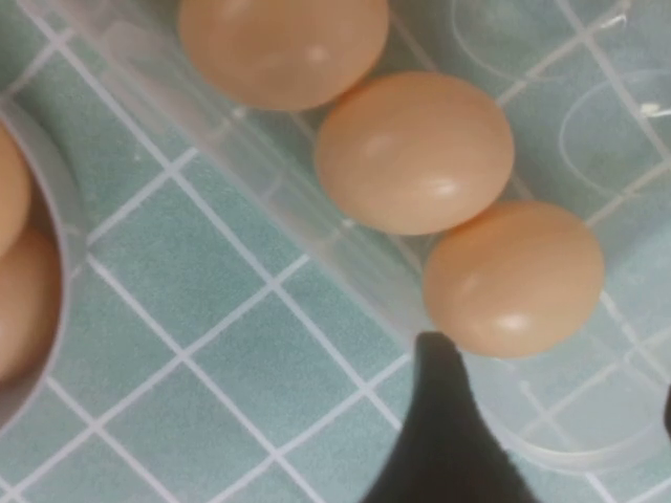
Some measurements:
Planning a pinch grasp: is the egg at [514, 280] narrower than the 1 inch finger gap? No.
the depth at the egg at [514, 280]? Roughly is fine. 6 inches.
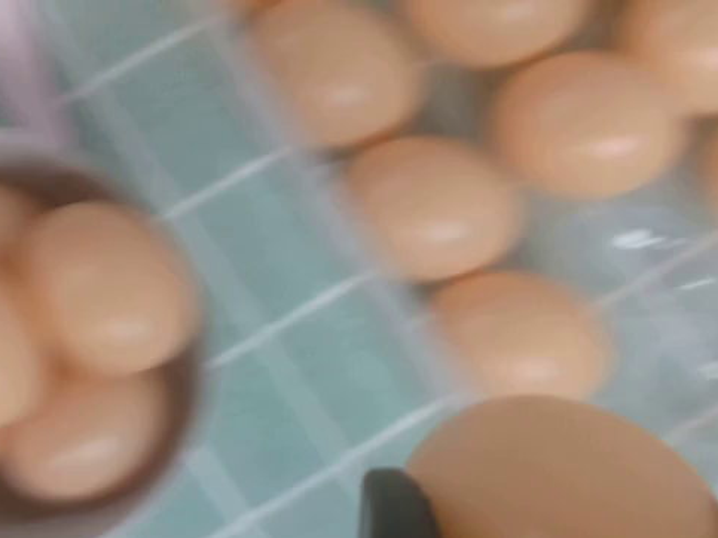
the depth at the egg at [442, 211]? Roughly is fine. 10 inches.
